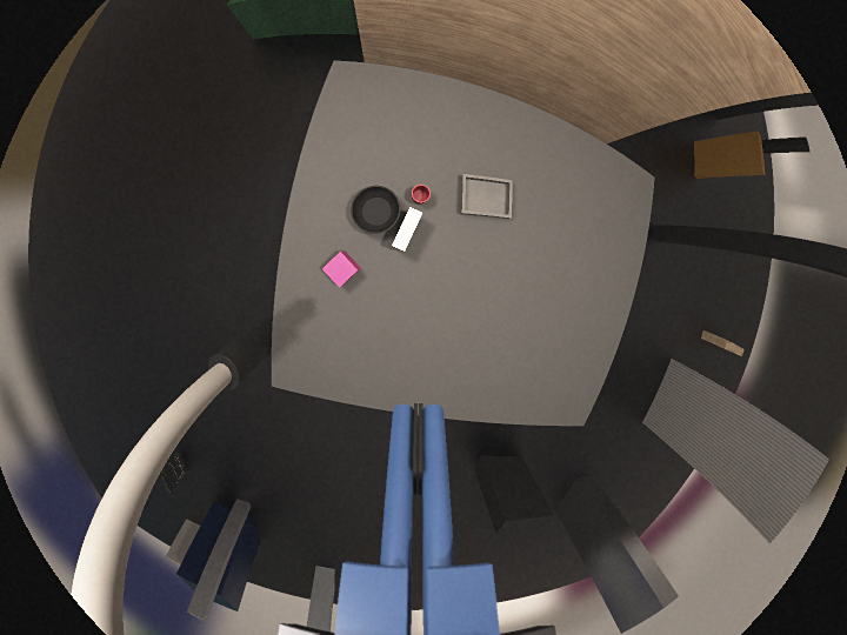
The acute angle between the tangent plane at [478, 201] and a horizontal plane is 0 deg.
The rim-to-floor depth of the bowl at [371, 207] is 0.028 m.
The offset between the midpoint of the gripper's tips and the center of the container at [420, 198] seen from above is 0.171 m.
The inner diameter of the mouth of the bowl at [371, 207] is 0.078 m.
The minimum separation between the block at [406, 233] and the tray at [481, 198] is 0.072 m.
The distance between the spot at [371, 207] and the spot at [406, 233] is 0.097 m.
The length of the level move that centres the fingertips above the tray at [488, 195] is 0.228 m.
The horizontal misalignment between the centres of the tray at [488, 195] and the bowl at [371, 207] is 0.197 m.
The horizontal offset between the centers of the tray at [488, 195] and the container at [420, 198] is 0.120 m.
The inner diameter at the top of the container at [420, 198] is 0.028 m.
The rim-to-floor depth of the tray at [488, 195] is 0.016 m.
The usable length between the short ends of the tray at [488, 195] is 0.082 m.
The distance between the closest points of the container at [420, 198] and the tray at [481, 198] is 0.058 m.
